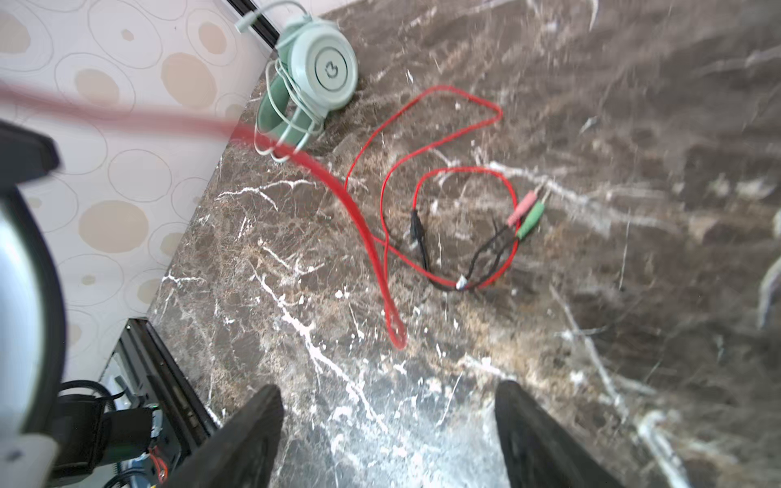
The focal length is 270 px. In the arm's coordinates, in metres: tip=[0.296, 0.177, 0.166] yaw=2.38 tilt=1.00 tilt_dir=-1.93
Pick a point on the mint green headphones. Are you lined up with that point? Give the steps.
Mint green headphones: pixel (325, 72)
Spot straight below the gripper: (490, 380)
Gap right in the picture ≈ -0.157 m
Gap up in the picture ≈ 0.373 m
Picture right, in the arm's axes = (cos(yaw), sin(yaw)) = (cos(2.38), sin(2.38)) = (-0.724, 0.690)
Picture up, in the arm's axes = (-sin(yaw), cos(yaw)) = (-0.690, -0.724)
Move = gap right × picture right + gap up × picture up = -0.157 × (-0.724, 0.690) + 0.373 × (-0.690, -0.724) = (-0.144, -0.378) m
Goal = tip + move = (0.296, 0.177) + (-0.144, -0.378) = (0.152, -0.201) m
Distance to move = √((-0.144)² + (-0.378)²) = 0.404 m
Lined up (within 0.02 m)? 0.404 ≥ 0.02, so no
